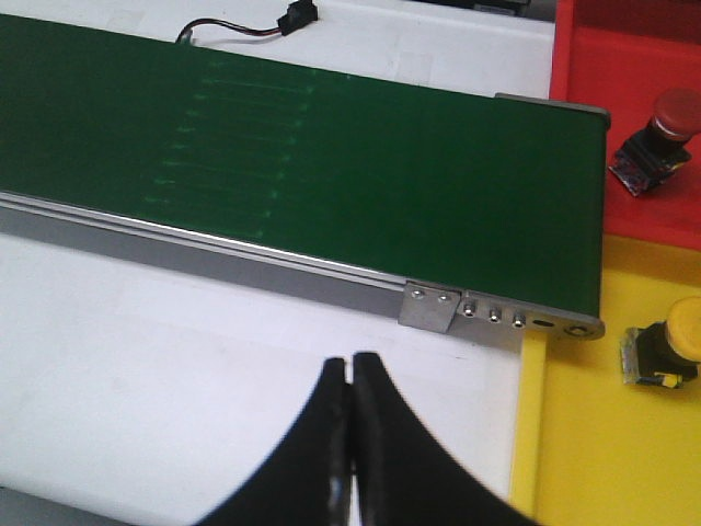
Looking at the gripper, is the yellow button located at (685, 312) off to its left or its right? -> right
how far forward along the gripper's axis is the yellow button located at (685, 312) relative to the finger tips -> 0.161 meters
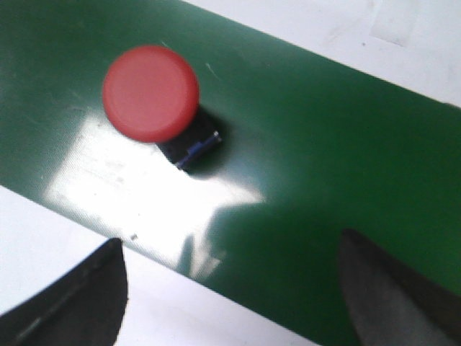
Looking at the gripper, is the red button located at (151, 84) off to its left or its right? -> left
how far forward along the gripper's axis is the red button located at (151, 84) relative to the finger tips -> 0.031 meters
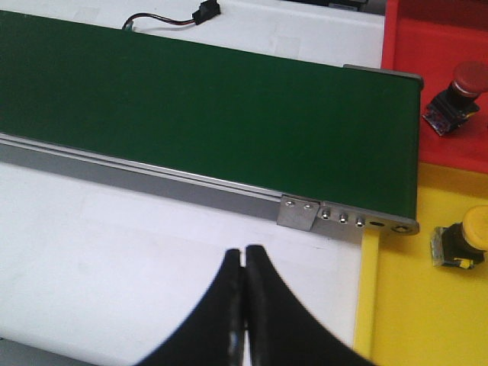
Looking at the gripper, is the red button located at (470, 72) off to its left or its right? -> right
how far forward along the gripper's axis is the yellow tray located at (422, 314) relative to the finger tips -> 0.165 meters
